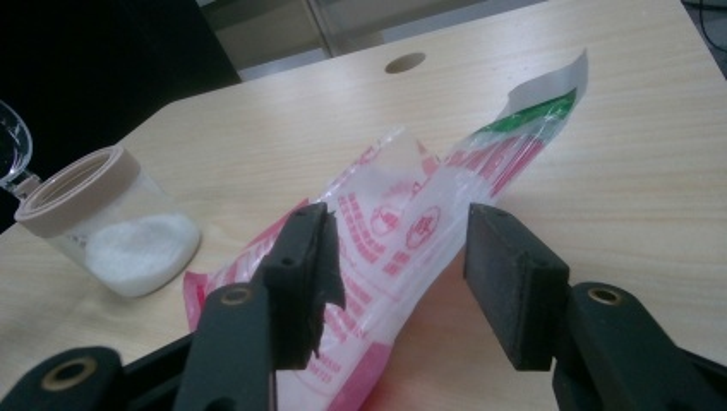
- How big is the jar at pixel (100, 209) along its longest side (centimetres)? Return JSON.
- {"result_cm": 11.5}
